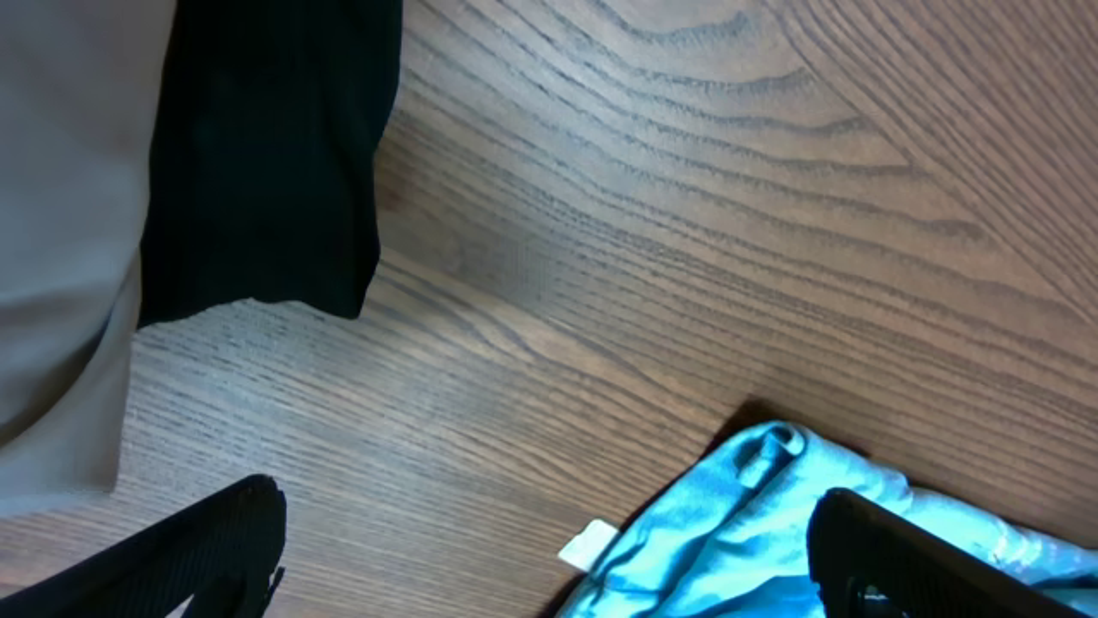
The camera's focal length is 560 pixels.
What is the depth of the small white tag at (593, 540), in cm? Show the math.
True span ~ 2.7 cm
Edges: (570, 564), (610, 524)
Apparent span = sqrt((610 - 570)**2 + (564 - 524)**2) = 57 px
Distance = focal length * true span / apparent span = 560 * 2.7 / 57 = 26.5 cm
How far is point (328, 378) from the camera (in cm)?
19.6
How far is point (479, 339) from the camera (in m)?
0.20
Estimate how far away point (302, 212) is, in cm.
11.7
